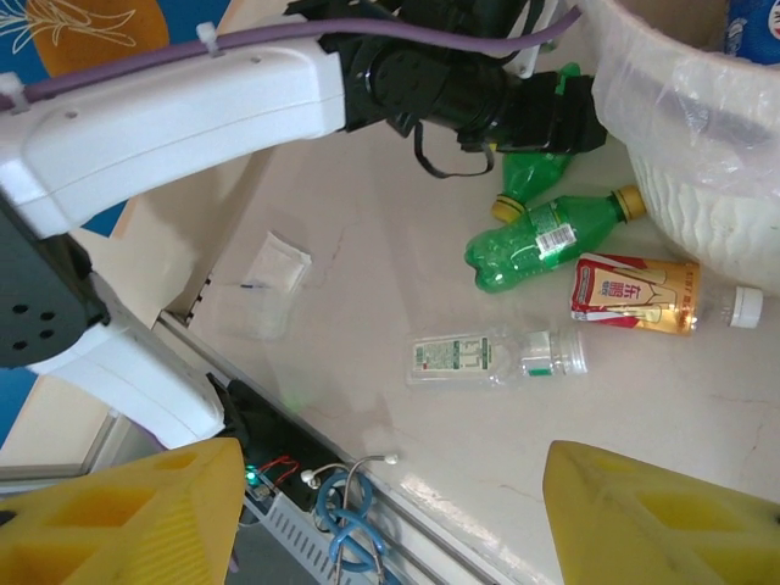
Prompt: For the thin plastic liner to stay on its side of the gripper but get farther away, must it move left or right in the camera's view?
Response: Right

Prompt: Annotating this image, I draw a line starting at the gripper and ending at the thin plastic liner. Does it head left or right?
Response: Right

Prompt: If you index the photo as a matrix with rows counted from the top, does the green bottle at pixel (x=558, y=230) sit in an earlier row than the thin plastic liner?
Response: No

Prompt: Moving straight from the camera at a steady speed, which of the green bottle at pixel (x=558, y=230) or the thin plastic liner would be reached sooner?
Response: The thin plastic liner

